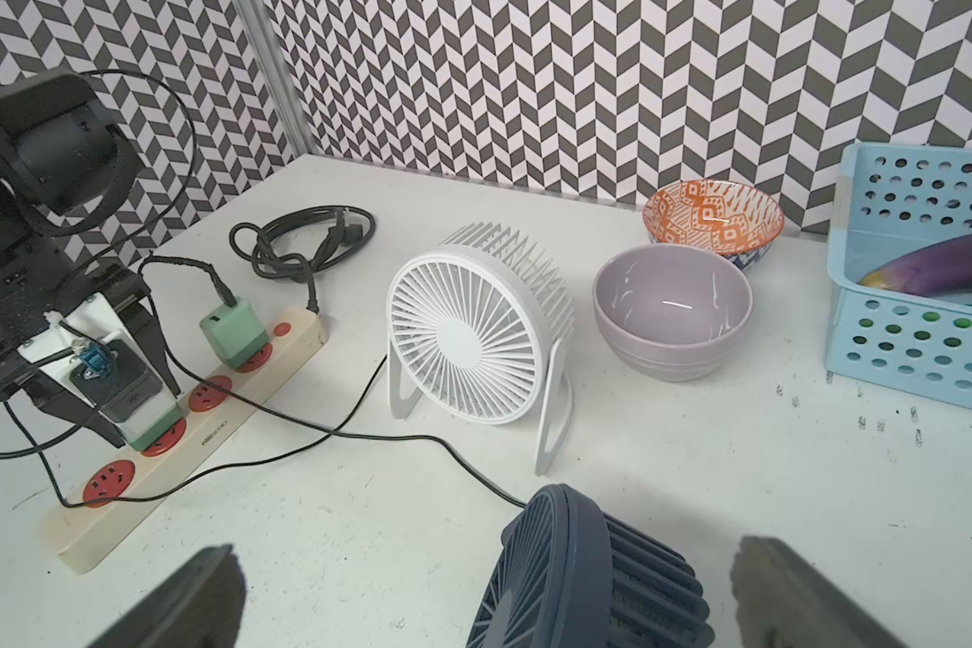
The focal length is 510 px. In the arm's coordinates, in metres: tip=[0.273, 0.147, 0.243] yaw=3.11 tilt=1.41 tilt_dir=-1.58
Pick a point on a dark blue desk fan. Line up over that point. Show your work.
Dark blue desk fan: pixel (583, 604)
Spot straight below the gripper: below the picture
Gap right in the picture ≈ 0.027 m
Gap up in the picture ≈ 0.028 m
Picture right, in the arm's axes = (cos(yaw), sin(yaw)) = (cos(3.11), sin(3.11)) = (-1.000, 0.032)
Picture up, in the arm's axes = (-sin(yaw), cos(yaw)) = (-0.032, -1.000)
Move = gap right · picture right + gap up · picture up = 0.027 · (-1.000, 0.032) + 0.028 · (-0.032, -1.000) = (-0.028, -0.027) m
Target = tip + move = (0.273, 0.147) + (-0.028, -0.027) = (0.245, 0.120) m
Length of the move = √((-0.028)² + (-0.027)²) = 0.039 m
Lined up already (within 0.02 m)? 0.039 ≥ 0.02, so no
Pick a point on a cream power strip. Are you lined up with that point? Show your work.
Cream power strip: pixel (193, 423)
Spot straight below the gripper: below the picture
Gap right in the picture ≈ -0.249 m
Gap up in the picture ≈ 0.217 m
Picture right, in the arm's axes = (cos(yaw), sin(yaw)) = (cos(3.11), sin(3.11)) = (-1.000, 0.032)
Picture up, in the arm's axes = (-sin(yaw), cos(yaw)) = (-0.032, -1.000)
Move = gap right · picture right + gap up · picture up = -0.249 · (-1.000, 0.032) + 0.217 · (-0.032, -1.000) = (0.242, -0.225) m
Target = tip + move = (0.273, 0.147) + (0.242, -0.225) = (0.515, -0.078) m
Length of the move = √(0.242² + (-0.225)²) = 0.330 m
Lined up (within 0.02 m)? 0.330 ≥ 0.02, so no
